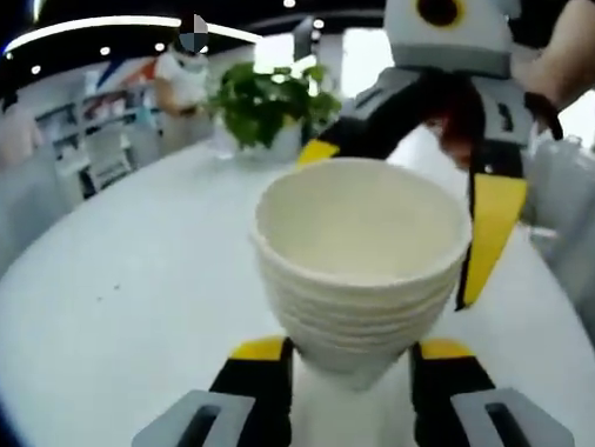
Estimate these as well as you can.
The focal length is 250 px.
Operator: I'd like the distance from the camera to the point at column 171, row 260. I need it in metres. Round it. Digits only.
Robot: 0.32
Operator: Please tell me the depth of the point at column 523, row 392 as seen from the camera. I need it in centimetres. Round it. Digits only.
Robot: 11
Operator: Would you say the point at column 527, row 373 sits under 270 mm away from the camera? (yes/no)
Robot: Yes
